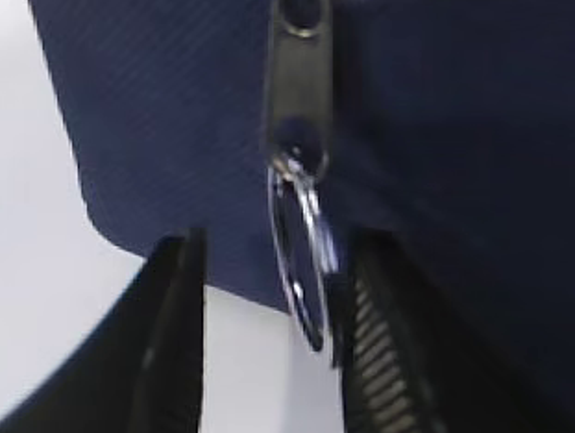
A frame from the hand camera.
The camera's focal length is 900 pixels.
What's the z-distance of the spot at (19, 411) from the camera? 81 millimetres
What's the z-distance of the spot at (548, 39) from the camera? 100 millimetres
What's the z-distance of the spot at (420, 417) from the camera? 80 millimetres
